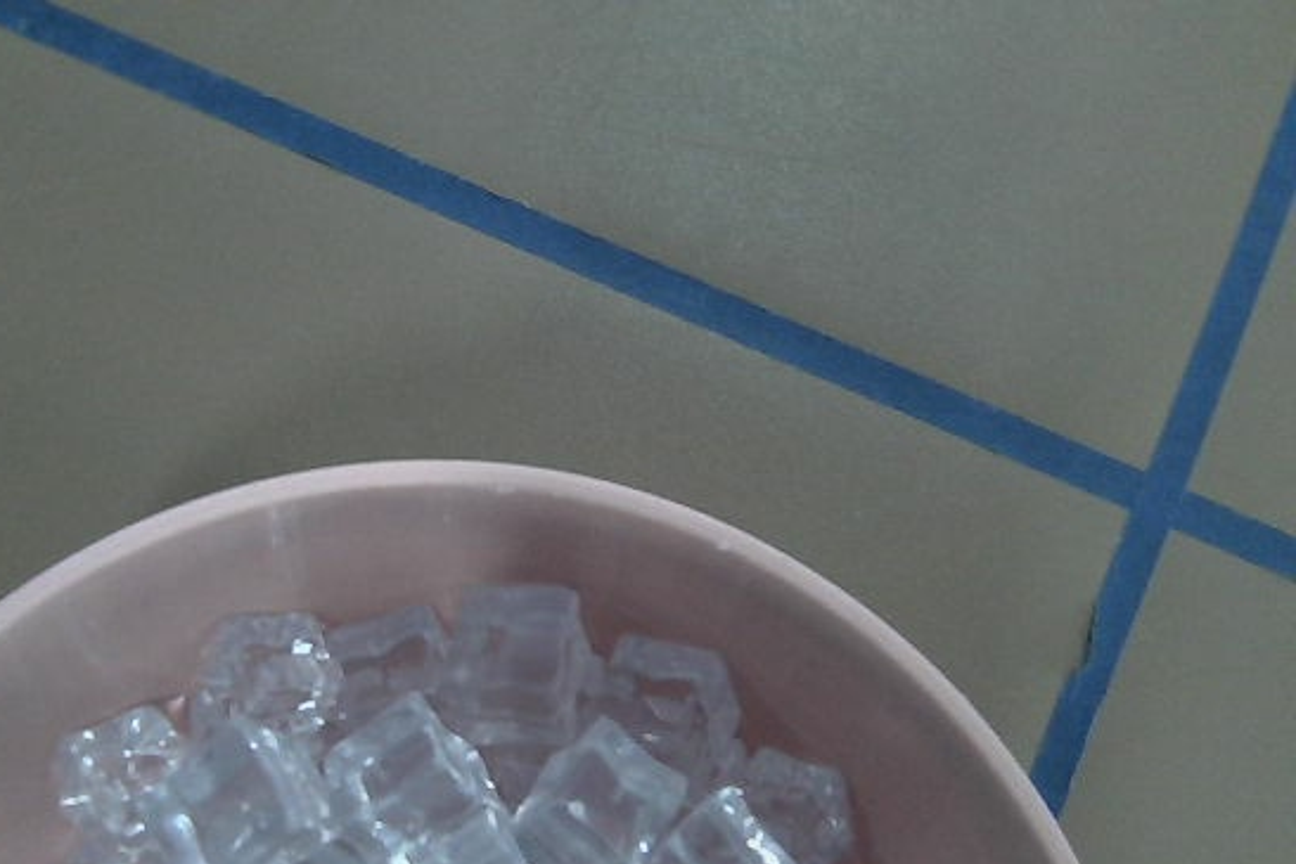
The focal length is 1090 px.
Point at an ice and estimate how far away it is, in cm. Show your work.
Position in the image: (520, 652)
Opposite edges: (511, 743), (517, 584)
Size in pixels = √((517 - 511)² + (743 - 584)²) = 159 px
Real size ≈ 2.9 cm
Depth = focal length × real size / size in pixels = 1090 × 2.9 / 159 = 19.9 cm
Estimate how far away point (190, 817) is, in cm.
19.0
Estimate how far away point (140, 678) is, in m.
0.196
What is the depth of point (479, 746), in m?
0.197
